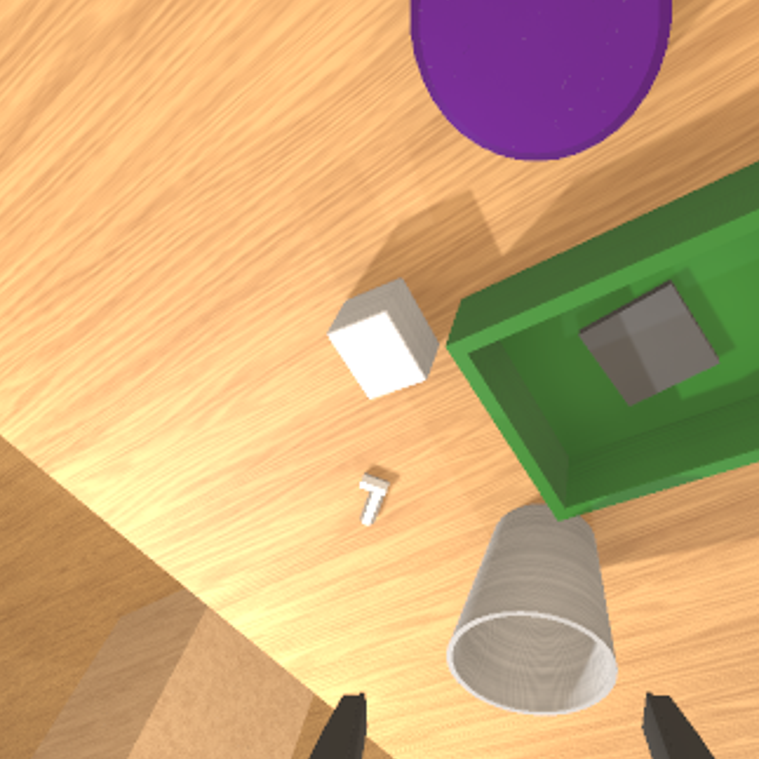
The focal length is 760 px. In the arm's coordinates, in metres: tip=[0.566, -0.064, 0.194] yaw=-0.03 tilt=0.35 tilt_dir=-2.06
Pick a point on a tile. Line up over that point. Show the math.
Tile: at (649, 344)
Going straight down, the gripper lands at: (567, 235)
Error right in the picture: about 0.041 m
Error up in the picture: about -0.044 m
Picture right, in the arm's axes = (cos(yaw), sin(yaw)) = (cos(-0.03), sin(-0.03)) = (1.000, -0.030)
Picture up, in the arm's axes = (-sin(yaw), cos(yaw)) = (0.030, 1.000)
Move = error right * picture right + error up * picture up = 0.041 * (1.000, -0.030) + (-0.044) * (0.030, 1.000) = (0.040, -0.045) m
New position = tip + move = (0.566, -0.064) + (0.040, -0.045) = (0.606, -0.109) m
Length of the move = sqrt(0.040^2 + (-0.045)^2) = 0.060 m
Already lined up (within 0.02 m)? 0.060 >= 0.02, so no
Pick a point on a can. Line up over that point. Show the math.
Can: at (541, 29)
Going straight down, the gripper lands at: (567, 235)
Error right in the picture: about -0.014 m
Error up in the picture: about 0.082 m
Picture right, in the arm's axes = (cos(yaw), sin(yaw)) = (cos(-0.03), sin(-0.03)) = (1.000, -0.030)
Picture up, in the arm's axes = (-sin(yaw), cos(yaw)) = (0.030, 1.000)
Move = error right * picture right + error up * picture up = -0.014 * (1.000, -0.030) + 0.082 * (0.030, 1.000) = (-0.012, 0.082) m
New position = tip + move = (0.566, -0.064) + (-0.012, 0.082) = (0.554, 0.018) m
Length of the move = sqrt((-0.012)^2 + 0.082^2) = 0.083 m
Already lined up (within 0.02 m)? 0.083 >= 0.02, so no
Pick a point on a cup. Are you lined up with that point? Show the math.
Cup: at (532, 647)
Going straight down, the gripper lands at: (567, 235)
Error right in the picture: about 0.005 m (as if seen from straight overhead; perspective puts the point's pixel left of the landing spot)
Error up in the picture: about -0.219 m
Picture right, in the arm's axes = (cos(yaw), sin(yaw)) = (cos(-0.03), sin(-0.03)) = (1.000, -0.030)
Picture up, in the arm's axes = (-sin(yaw), cos(yaw)) = (0.030, 1.000)
Move = error right * picture right + error up * picture up = 0.005 * (1.000, -0.030) + (-0.219) * (0.030, 1.000) = (-0.002, -0.219) m
New position = tip + move = (0.566, -0.064) + (-0.002, -0.219) = (0.564, -0.283) m
Length of the move = sqrt((-0.002)^2 + (-0.219)^2) = 0.219 m
Lined up (within 0.02 m)? 0.219 >= 0.02, so no
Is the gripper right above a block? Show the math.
Block: at (384, 339)
Going straight down, the gripper lands at: (567, 235)
Error right in the picture: about -0.075 m
Error up in the picture: about -0.039 m
Picture right, in the arm's axes = (cos(yaw), sin(yaw)) = (cos(-0.03), sin(-0.03)) = (1.000, -0.030)
Picture up, in the arm's axes = (-sin(yaw), cos(yaw)) = (0.030, 1.000)
Move = error right * picture right + error up * picture up = -0.075 * (1.000, -0.030) + (-0.039) * (0.030, 1.000) = (-0.076, -0.037) m
New position = tip + move = (0.566, -0.064) + (-0.076, -0.037) = (0.490, -0.101) m
Length of the move = sqrt((-0.076)^2 + (-0.037)^2) = 0.085 m
Lined up (within 0.02 m)? 0.085 >= 0.02, so no
